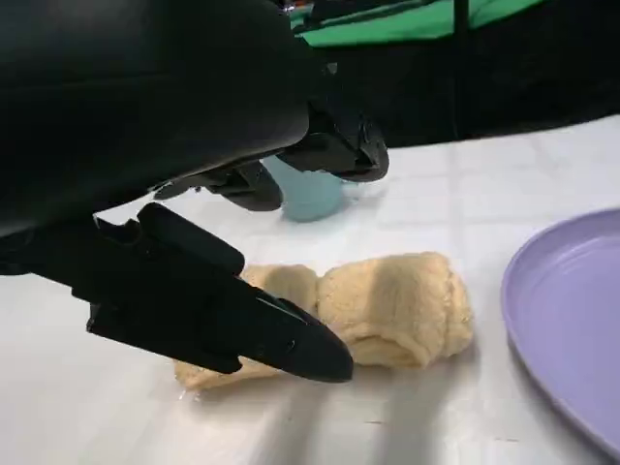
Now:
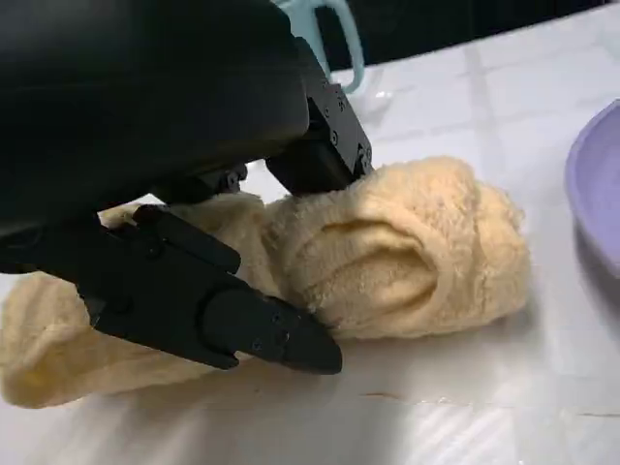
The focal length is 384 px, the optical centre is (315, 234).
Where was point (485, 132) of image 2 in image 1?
[456, 231]
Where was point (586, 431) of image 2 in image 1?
[498, 449]
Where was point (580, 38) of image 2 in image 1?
[530, 158]
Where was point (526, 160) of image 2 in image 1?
[482, 260]
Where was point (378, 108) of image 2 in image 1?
[376, 193]
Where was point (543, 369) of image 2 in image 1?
[478, 411]
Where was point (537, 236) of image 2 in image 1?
[483, 321]
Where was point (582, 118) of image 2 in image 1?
[523, 230]
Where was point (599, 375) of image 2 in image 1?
[509, 416]
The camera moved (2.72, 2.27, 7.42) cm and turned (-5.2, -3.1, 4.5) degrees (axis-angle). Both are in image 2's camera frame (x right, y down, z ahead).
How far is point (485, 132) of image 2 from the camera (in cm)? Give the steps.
In image 1: (456, 231)
Lens distortion: small
Corrected for the turn = (456, 231) rotated by (5.2, 3.1, -4.5) degrees = (479, 183)
Shift in y = 183 - 132 = 51 px
Pixels from centre = 183 - 234 = -51 px
Depth = (focal length * move down - pixels from centre * move ahead) / shift = (384 * 2.27 - (-51) * 7.42) / 51 = (871.68 - (-378.42)) / 51 = 1250.1 / 51 = 24.5 cm
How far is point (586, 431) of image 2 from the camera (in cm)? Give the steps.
In image 1: (498, 449)
Lens distortion: small
Corrected for the turn = (498, 449) rotated by (5.2, 3.1, -4.5) degrees = (530, 395)
Shift in x = 530 - 586 = -56 px
Pixels from centre = 530 - 315 = 215 px
Depth = (focal length * move right - pixels from centre * move ahead) / shift = (384 * 2.72 - 215 * 7.42) / (-56) = (1044.48 - 1595.3) / (-56) = -550.82 / (-56) = 9.8 cm
